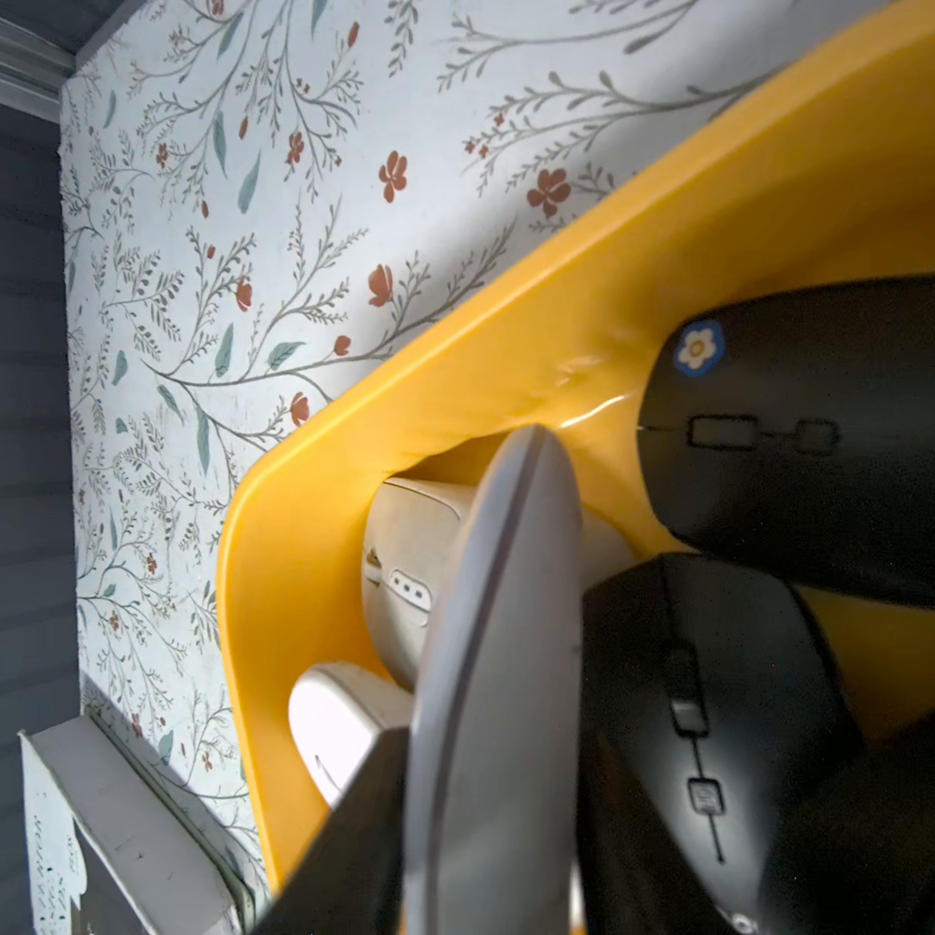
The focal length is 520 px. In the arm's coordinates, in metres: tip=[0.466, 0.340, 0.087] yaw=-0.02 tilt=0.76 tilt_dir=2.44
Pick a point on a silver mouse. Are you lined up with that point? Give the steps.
Silver mouse: pixel (493, 688)
Spot straight below the gripper: (583, 693)
Offset right in the image ≈ 0.013 m (measured parallel to the ground, though from here the point appears left of the landing spot)
Offset up in the image ≈ 0.021 m
Image right, in the arm's axes = (cos(yaw), sin(yaw)) = (cos(-0.02), sin(-0.02)) = (1.000, -0.020)
Image up, in the arm's axes = (-sin(yaw), cos(yaw)) = (0.020, 1.000)
Move = offset right × image right + offset up × image up = 0.013 × (1.000, -0.020) + 0.021 × (0.020, 1.000) = (0.013, 0.021) m
Target = tip + move = (0.466, 0.340) + (0.013, 0.021) = (0.479, 0.361) m
Length of the move = √(0.013² + 0.021²) = 0.025 m
Lined up (within 0.02 m)? 0.025 ≥ 0.02, so no
